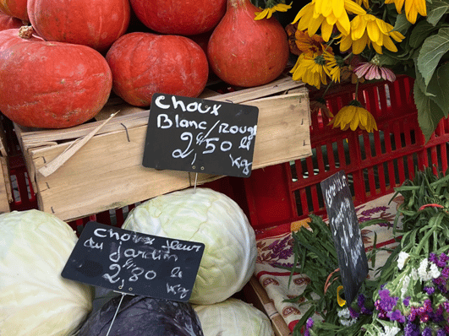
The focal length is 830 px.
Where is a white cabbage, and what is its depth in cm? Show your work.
Position in the image: (206, 230)
Endpoints: (156, 197), (249, 278)
Size in the image = √((249 - 156)² + (278 - 197)²) = 123 px
Physical size ≈ 18.8 cm
Depth = focal length × physical size / size in the image = 830 × 18.8 / 123 = 126.9 cm
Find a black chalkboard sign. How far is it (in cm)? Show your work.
Position in the image: (134, 262)
Endpoints: (71, 253), (196, 272)
Size in the image = √((196 - 71)² + (272 - 253)²) = 126 px
Physical size ≈ 18.2 cm
Depth = focal length × physical size / size in the image = 830 × 18.2 / 126 = 119.9 cm
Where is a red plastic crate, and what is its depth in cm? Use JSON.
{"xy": [355, 154], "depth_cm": 155.6}
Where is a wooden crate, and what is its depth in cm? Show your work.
Position in the image: (126, 141)
Endpoints: (32, 179), (309, 116)
Size in the image = √((309 - 32)² + (179 - 116)²) = 284 px
Physical size ≈ 42.9 cm
Depth = focal length × physical size / size in the image = 830 × 42.9 / 284 = 125.4 cm
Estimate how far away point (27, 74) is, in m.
1.203
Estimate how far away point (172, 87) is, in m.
1.295
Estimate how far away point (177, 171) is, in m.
1.315
